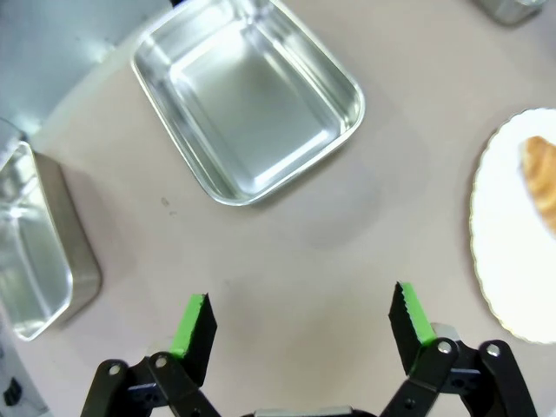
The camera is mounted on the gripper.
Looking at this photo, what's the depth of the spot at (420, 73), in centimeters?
about 24.7 cm
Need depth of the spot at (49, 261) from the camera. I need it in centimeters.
about 28.4 cm
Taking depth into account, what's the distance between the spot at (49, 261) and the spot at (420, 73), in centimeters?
about 42.5 cm
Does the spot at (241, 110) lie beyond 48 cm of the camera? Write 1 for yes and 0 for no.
0
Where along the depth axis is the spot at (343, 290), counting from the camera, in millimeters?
about 242 mm
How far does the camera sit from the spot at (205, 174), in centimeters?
about 21.9 cm
